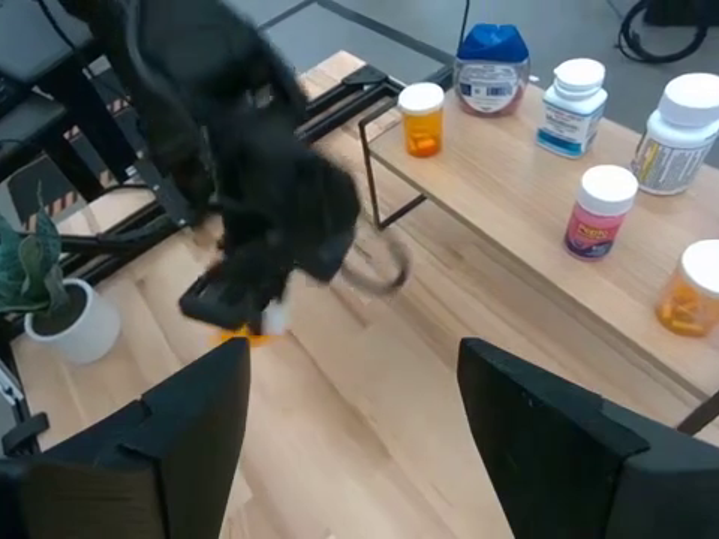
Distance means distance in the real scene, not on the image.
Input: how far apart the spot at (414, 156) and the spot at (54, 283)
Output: 436mm.
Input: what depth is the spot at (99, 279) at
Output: 698mm.
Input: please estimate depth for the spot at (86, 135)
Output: 995mm.
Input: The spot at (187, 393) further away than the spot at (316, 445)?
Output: Nope.
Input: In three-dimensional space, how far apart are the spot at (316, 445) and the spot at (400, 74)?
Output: 2146mm.
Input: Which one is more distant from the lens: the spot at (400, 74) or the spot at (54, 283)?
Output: The spot at (400, 74).
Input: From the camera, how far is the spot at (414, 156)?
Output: 547mm.
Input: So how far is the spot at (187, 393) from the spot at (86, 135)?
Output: 1123mm.
